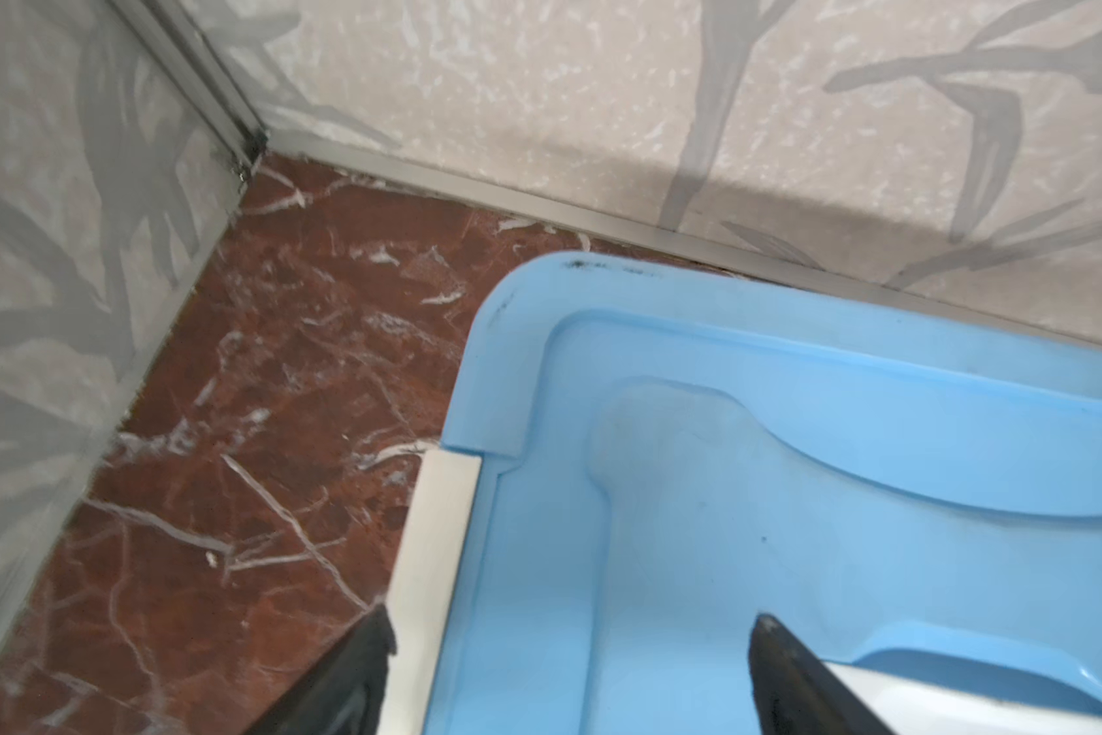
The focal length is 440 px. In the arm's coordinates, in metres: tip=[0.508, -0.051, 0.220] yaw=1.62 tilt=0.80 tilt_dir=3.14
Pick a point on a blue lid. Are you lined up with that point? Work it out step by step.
Blue lid: pixel (916, 483)
Spot straight below the gripper: (557, 624)
Gap right in the picture ≈ 0.114 m
Gap up in the picture ≈ 0.036 m
Picture right, in the arm's axes = (cos(yaw), sin(yaw)) = (cos(1.62), sin(1.62)) = (-0.049, 0.999)
Picture up, in the arm's axes = (-sin(yaw), cos(yaw)) = (-0.999, -0.049)
Move = gap right * picture right + gap up * picture up = 0.114 * (-0.049, 0.999) + 0.036 * (-0.999, -0.049) = (-0.042, 0.112) m
New position = tip + move = (0.508, -0.051) + (-0.042, 0.112) = (0.466, 0.061) m
Length of the move = sqrt((-0.042)^2 + 0.112^2) = 0.120 m
Lined up (within 0.02 m)? 0.120 >= 0.02, so no
